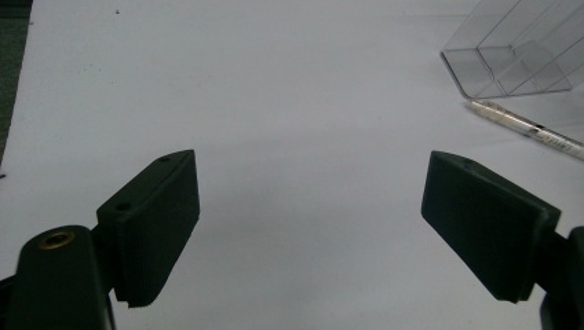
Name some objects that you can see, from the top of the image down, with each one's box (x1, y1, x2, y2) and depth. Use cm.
- clear plastic container: [442, 0, 584, 99], 29.0 cm
- clear pen: [470, 100, 584, 160], 25.6 cm

